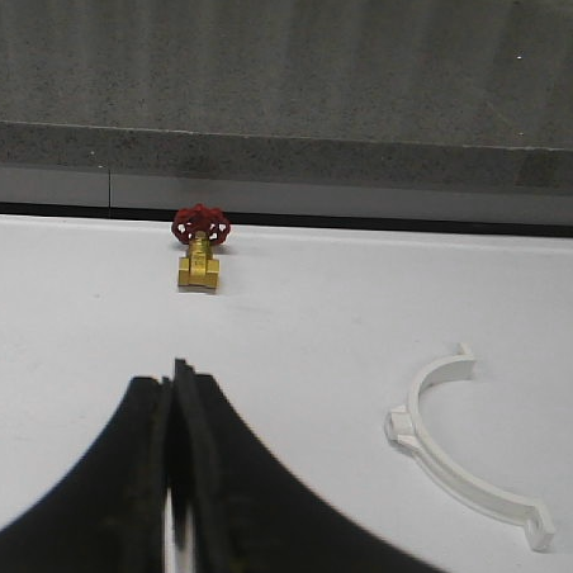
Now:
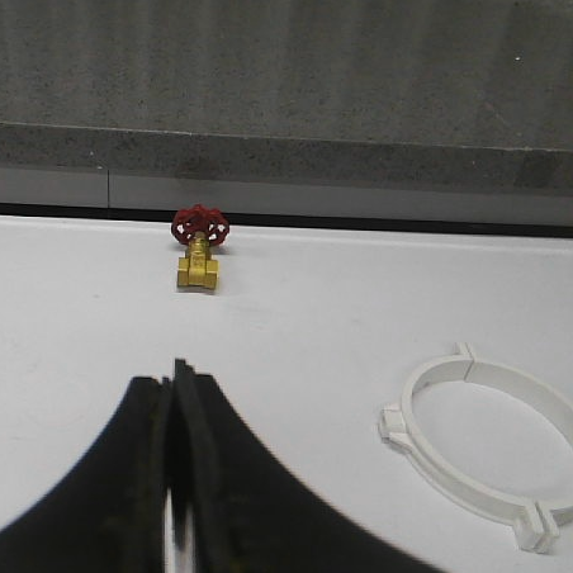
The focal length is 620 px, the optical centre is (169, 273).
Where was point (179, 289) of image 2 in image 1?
[180, 289]
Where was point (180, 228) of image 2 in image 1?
[181, 228]
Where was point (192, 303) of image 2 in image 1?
[192, 303]
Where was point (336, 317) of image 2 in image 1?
[338, 317]
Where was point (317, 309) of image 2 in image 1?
[319, 309]
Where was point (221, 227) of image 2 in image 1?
[222, 227]
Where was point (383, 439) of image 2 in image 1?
[391, 441]
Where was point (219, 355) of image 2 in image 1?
[220, 355]
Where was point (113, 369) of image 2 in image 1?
[114, 368]
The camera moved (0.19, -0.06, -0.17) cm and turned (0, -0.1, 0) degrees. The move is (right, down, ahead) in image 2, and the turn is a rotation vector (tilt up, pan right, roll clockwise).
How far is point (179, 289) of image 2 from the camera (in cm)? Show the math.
Same point in image 1: (180, 289)
Lens distortion: small
Without the rotation = (180, 289) rotated by (0, 0.1, 0) degrees = (181, 289)
Shift in x = 181 - 179 = 2 px, too small to triangulate
Depth by eye: about 53.0 cm
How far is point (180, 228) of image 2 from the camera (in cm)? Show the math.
Same point in image 1: (181, 228)
Lens distortion: small
Without the rotation = (181, 228) rotated by (0, 0.1, 0) degrees = (182, 228)
Shift in x = 182 - 180 = 2 px, too small to triangulate
Depth by eye: about 57.1 cm
